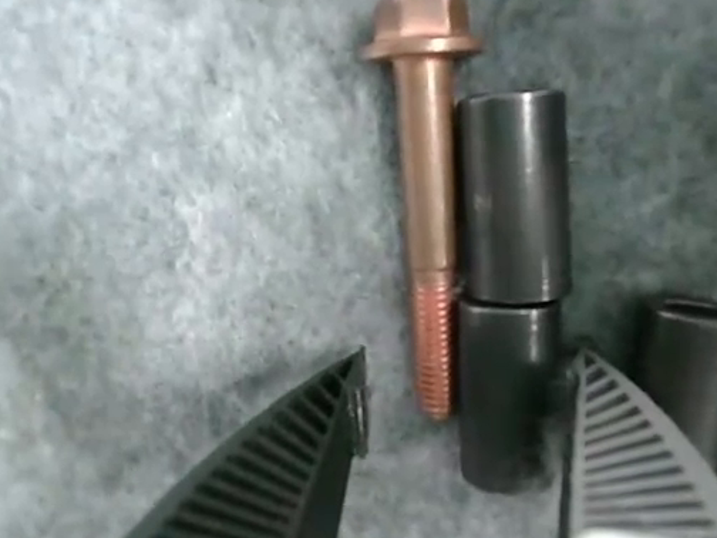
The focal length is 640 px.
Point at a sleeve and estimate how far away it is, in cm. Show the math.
Position in the image: (508, 413)
Edge pixels: (503, 493), (509, 306)
Size in the image = sqrt((509 - 503)**2 + (493 - 306)**2) = 187 px
True size ~ 3.3 cm
Distance from the camera = focal length * true size / size in the image = 640 * 3.3 / 187 = 11.3 cm
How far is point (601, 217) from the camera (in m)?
0.11
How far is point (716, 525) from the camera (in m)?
0.08
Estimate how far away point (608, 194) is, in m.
0.11
